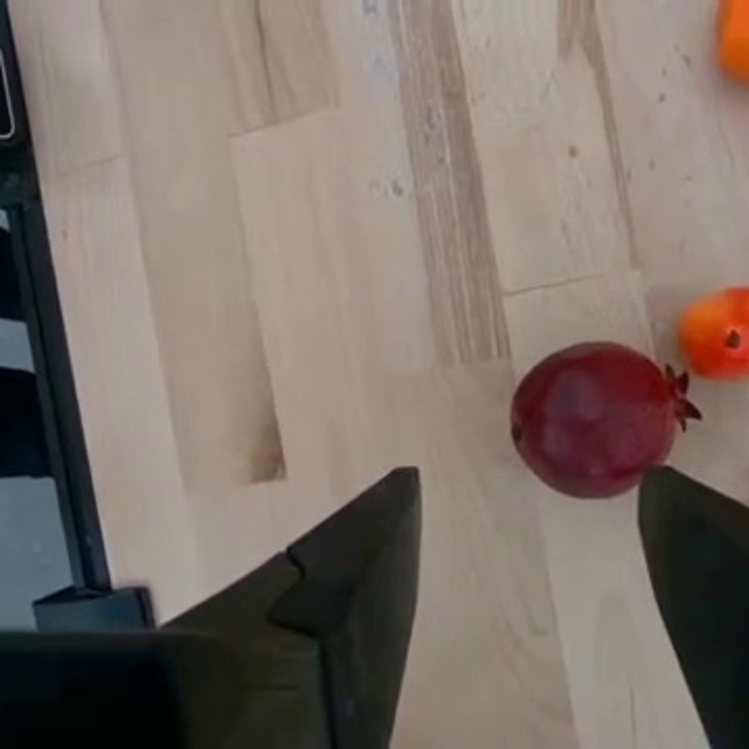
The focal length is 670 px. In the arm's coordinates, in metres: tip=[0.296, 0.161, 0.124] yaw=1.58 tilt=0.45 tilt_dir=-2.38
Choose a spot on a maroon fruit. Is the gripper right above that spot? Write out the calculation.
Maroon fruit: pixel (596, 419)
Where the gripper would land: (592, 435)
Error right in the image ~ 0.001 m
Error up in the image ~ 0.005 m
Image right, in the arm's axes = (cos(yaw), sin(yaw)) = (cos(1.58), sin(1.58)) = (-0.009, 1.000)
Image up, in the arm's axes = (-sin(yaw), cos(yaw)) = (-1.000, -0.009)
Move = error right * image right + error up * image up = 0.001 * (-0.009, 1.000) + 0.005 * (-1.000, -0.009) = (-0.005, 0.001) m
New position = tip + move = (0.296, 0.161) + (-0.005, 0.001) = (0.291, 0.162) m
Distance to move = sqrt((-0.005)**2 + 0.001**2) = 0.005 m
Lined up (within 0.02 m)? 0.005 < 0.02, so yes
